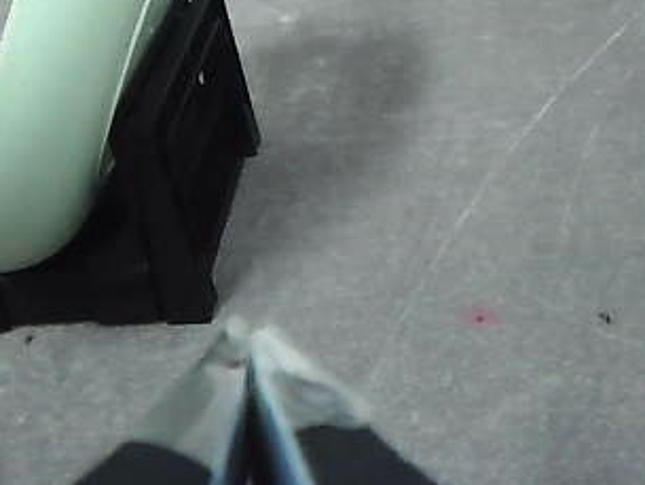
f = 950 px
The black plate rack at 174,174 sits 31.0 cm from the camera.
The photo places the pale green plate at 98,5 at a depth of 24.5 cm.
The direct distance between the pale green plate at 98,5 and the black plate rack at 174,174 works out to 7.7 cm.
